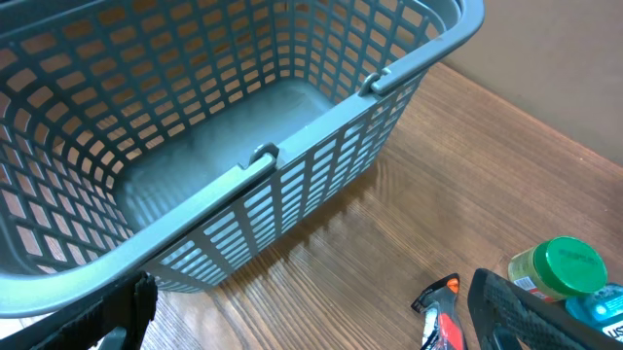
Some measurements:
> What is the range offset of the spot at pixel (224, 288) behind the spot at pixel (371, 83)?
19.6 cm
> I need to know: is the spot at pixel (600, 187) nearer the camera than the spot at pixel (72, 55) is? Answer yes or no.
no
> Check: the spot at pixel (166, 333) nearer than 90 cm to camera? Answer yes or no.
yes
> How far are the spot at pixel (166, 333) and the spot at pixel (224, 288) from each other?
8.5 cm
> Estimate the camera's range to the spot at pixel (50, 180).
29.7 cm
> Let me know the depth of the spot at pixel (318, 181).
33.3 cm
> Not the pixel distance, the real one: how far is the spot at pixel (600, 187) from the spot at pixel (50, 180)?
75.5 cm
